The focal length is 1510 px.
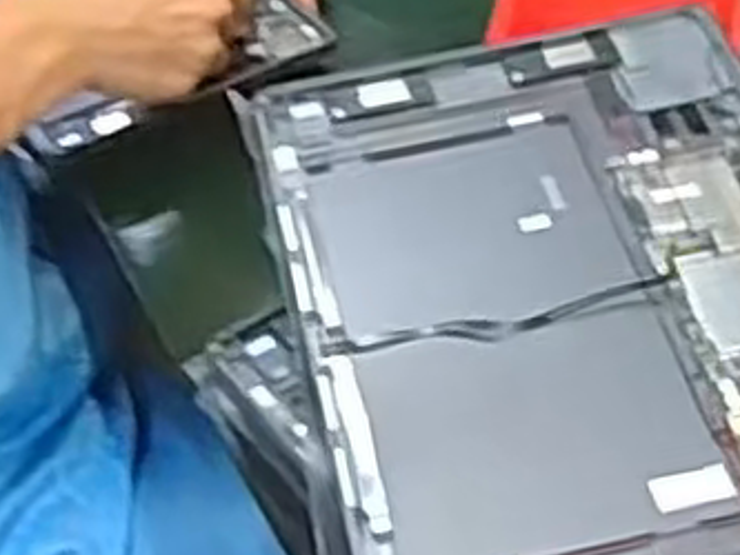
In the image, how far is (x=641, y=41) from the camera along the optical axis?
1.775 ft

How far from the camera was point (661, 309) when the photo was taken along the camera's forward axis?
448 millimetres

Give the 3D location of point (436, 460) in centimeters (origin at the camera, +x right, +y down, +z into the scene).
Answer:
(1.8, 5.1, 41.7)

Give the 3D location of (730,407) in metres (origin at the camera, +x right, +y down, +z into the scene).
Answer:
(0.101, 0.036, 0.417)

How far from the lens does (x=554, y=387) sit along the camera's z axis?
43.2cm

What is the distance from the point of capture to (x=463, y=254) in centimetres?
47.9

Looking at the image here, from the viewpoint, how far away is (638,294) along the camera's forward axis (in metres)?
0.454

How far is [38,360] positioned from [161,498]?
4.02 inches

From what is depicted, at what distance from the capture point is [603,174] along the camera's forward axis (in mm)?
497

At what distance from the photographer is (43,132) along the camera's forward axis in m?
0.770

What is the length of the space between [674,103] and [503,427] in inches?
5.98

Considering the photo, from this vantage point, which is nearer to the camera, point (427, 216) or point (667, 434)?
point (667, 434)

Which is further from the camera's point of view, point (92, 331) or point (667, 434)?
point (92, 331)

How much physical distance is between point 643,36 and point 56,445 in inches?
16.96

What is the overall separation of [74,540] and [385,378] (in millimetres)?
408

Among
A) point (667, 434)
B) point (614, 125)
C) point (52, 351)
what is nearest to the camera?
point (667, 434)

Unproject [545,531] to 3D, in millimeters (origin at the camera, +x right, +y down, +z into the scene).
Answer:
(46, 67, 395)

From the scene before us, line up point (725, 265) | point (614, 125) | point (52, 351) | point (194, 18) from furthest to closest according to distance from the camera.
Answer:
point (52, 351) > point (194, 18) > point (614, 125) > point (725, 265)

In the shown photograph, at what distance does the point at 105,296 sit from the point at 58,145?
130 millimetres

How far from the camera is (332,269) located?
479 mm

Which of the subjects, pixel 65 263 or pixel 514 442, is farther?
pixel 65 263

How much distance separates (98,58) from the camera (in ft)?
2.340

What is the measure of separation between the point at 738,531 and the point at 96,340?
1.777 ft
